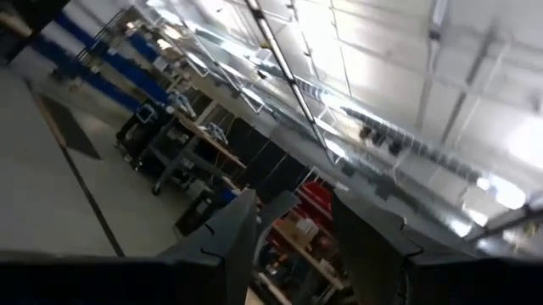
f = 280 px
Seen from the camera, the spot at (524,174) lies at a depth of 2.92 meters.
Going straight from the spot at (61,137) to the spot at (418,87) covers 3.74 meters.
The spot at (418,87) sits 2.90 meters from the camera.
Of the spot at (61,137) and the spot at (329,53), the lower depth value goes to the spot at (61,137).
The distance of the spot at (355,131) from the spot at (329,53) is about 1.39 meters.
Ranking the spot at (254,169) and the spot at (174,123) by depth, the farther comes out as the spot at (254,169).
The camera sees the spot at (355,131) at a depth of 4.28 meters.
